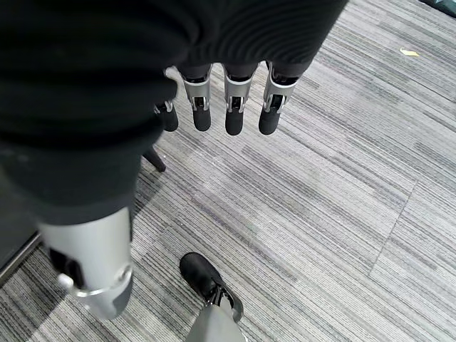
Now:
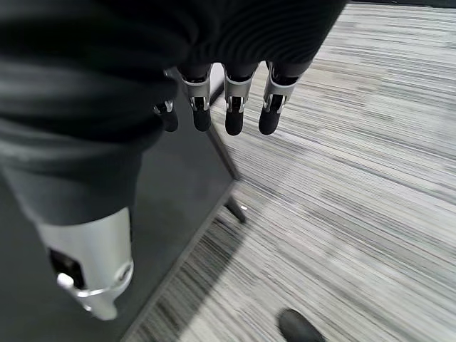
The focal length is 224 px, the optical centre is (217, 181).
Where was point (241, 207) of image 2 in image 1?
[162, 156]
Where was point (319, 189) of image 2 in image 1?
[241, 145]
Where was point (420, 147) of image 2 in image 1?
[333, 117]
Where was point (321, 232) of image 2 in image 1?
[235, 185]
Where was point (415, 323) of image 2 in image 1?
[294, 265]
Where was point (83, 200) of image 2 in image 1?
on the gripper
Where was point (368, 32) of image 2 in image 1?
out of view
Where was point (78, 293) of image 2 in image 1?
on the gripper
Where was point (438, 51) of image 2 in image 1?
[372, 28]
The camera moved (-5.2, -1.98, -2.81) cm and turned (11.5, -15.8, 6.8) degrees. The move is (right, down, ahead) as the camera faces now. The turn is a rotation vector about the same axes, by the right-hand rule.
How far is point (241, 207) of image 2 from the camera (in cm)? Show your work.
Same point in image 1: (162, 156)
Lens distortion: small
With the camera's turn undone = (162, 156) rotated by (-11.5, 15.8, -6.8) degrees = (225, 204)
Parallax in x = 225 − 241 = -16 px
Pixels from centre = 225 − 217 = 8 px
Depth = (focal length × move right − pixels from centre × move ahead) ÷ parallax = (224 × (-5.2) − 8 × (-2.81)) ÷ (-16) = (-1164.8 − (-22.48)) ÷ (-16) = -1142.32 ÷ (-16) = 71.4 cm
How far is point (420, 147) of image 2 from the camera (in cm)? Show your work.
Same point in image 1: (333, 117)
Lens distortion: small
With the camera's turn undone = (333, 117) rotated by (-11.5, 15.8, -6.8) degrees = (410, 137)
Parallax in x = 410 − 420 = -10 px
Pixels from centre = 410 − 217 = 193 px
Depth = (focal length × move right − pixels from centre × move ahead) ÷ parallax = (224 × (-5.2) − 193 × (-2.81)) ÷ (-10) = (-1164.8 − (-542.33)) ÷ (-10) = -622.47 ÷ (-10) = 62.2 cm
